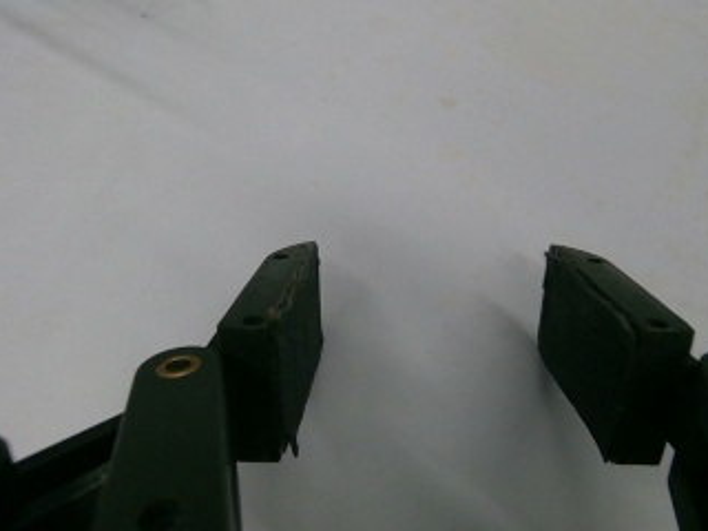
Say whether point (286, 313) sits closer to the lens than point (428, 337) does.
a. No b. Yes
b
Who is nearer to the camera, point (89, 330) or point (662, 470)?
a. point (662, 470) b. point (89, 330)
a
What is the distance between the camera and point (472, 40)?
a. 16.7 cm b. 11.9 cm
a
If you measured straight from point (182, 231) to point (662, 470) with a ruler, what would you get?
a. 5.5 cm b. 12.1 cm c. 2.5 cm
b
distance from camera to point (182, 231)?
a. 22.9 cm b. 40.6 cm c. 13.0 cm d. 71.7 cm
c
